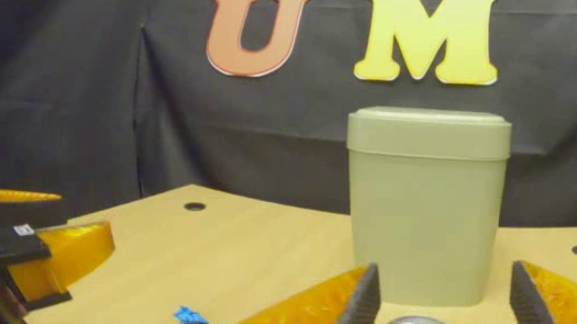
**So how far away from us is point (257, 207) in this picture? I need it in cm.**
Approximately 91.3 cm.

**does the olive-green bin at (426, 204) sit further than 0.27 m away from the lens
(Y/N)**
Y.

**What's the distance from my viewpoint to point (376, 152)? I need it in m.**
I'd say 0.400 m.

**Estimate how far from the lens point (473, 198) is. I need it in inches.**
14.5 in, roughly.

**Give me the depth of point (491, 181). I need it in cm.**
Depth: 35.9 cm.

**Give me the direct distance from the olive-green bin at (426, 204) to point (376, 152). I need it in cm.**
Estimated: 9.4 cm.

